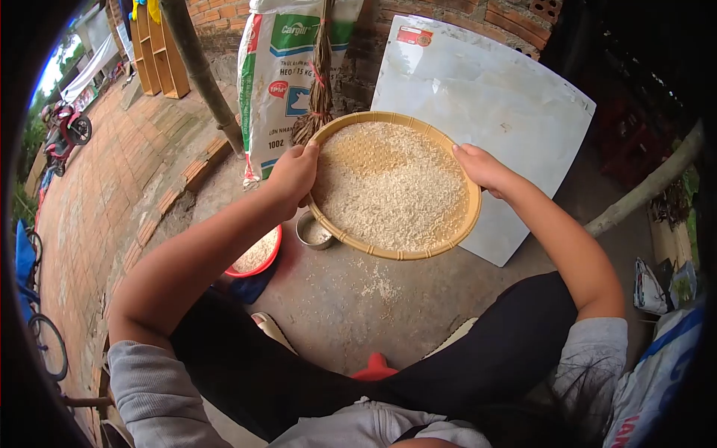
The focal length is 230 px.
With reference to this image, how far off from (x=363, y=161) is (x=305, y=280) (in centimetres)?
48.2

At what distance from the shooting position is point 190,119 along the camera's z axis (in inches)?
39.48

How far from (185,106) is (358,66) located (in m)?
1.271

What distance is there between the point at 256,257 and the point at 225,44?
4.297 ft

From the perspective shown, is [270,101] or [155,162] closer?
[270,101]

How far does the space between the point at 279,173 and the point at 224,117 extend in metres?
0.649

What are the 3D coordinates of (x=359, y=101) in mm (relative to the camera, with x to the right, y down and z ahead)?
(-19, -501, 857)

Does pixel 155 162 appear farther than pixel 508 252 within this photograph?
Yes

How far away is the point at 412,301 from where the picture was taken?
0.666 meters

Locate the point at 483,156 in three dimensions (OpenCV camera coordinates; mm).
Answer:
(183, -101, 305)

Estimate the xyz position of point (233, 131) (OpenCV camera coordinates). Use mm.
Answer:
(-511, -361, 749)

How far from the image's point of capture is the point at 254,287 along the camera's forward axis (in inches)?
25.86

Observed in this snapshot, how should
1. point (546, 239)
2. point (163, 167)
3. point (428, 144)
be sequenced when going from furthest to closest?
point (163, 167), point (428, 144), point (546, 239)

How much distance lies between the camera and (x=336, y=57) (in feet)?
1.927

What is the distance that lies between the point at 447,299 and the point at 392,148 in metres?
0.525

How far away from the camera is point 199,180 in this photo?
808mm

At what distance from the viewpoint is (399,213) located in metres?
0.296

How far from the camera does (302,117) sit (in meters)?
0.759

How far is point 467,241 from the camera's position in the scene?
71.4 cm

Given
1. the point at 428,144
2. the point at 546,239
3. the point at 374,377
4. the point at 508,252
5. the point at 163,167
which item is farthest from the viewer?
the point at 163,167

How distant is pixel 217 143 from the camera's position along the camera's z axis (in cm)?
86.7

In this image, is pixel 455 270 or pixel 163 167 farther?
pixel 163 167

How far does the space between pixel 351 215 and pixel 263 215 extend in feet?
0.355
